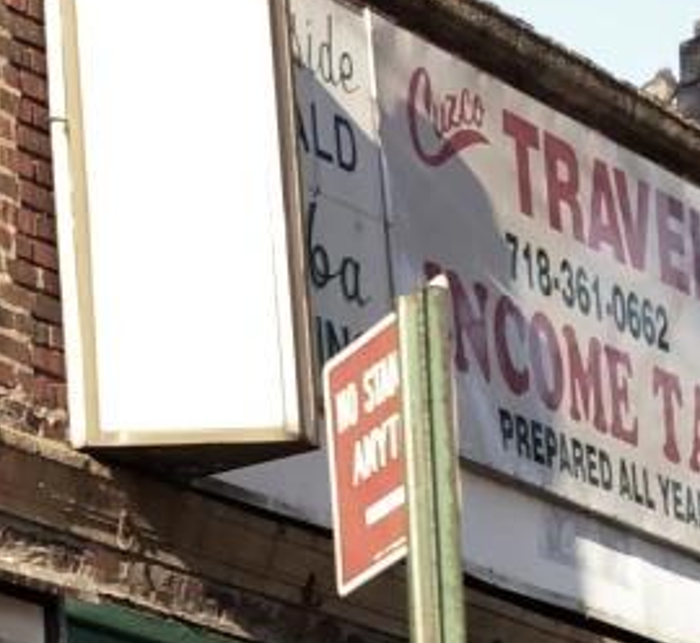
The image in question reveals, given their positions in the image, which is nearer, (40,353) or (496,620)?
(40,353)

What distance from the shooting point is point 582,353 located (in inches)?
529

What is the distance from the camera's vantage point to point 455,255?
1264 cm

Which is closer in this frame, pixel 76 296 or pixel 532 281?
pixel 76 296

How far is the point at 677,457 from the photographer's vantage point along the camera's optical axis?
46.0ft

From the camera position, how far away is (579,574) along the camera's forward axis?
13143mm

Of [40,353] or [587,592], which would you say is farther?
[587,592]

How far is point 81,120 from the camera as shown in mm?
10793

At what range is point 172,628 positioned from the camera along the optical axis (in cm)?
1064

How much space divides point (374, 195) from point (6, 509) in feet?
8.45

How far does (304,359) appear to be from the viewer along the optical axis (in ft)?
34.9

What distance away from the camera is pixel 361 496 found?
239 inches

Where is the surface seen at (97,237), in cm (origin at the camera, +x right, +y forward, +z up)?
(-84, 1068, 28)

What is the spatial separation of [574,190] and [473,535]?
6.37 feet

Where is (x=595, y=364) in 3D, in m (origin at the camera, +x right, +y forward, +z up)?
(1.02, 13.53, -0.18)

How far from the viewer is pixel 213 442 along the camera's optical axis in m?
10.4

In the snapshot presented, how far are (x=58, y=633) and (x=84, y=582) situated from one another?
50cm

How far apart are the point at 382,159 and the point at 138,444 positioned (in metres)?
2.29

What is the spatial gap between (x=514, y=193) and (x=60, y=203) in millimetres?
2942

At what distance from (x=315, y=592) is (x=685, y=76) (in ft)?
16.9

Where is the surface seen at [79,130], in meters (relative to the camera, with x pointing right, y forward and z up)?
(-0.91, 10.78, 0.64)
